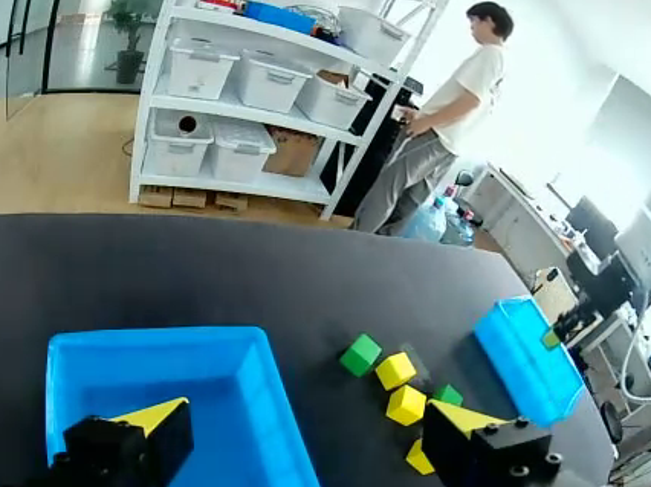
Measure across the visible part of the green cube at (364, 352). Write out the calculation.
Real span ~ 4.1 cm
Opposite edges: (349, 368), (375, 342)
Span in pixels = sqrt((375 - 349)**2 + (368 - 342)**2) = 37 px
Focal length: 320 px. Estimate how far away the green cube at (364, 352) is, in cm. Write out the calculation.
Depth = focal length * real span / span in pixels = 320 * 4.1 / 37 = 35.5 cm
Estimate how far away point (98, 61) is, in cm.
187.1
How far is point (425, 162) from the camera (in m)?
1.32
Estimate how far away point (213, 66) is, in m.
1.04
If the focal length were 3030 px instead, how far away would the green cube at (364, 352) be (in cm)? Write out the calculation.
Depth = focal length * real span / span in pixels = 3030 * 4.1 / 37 = 335.8 cm
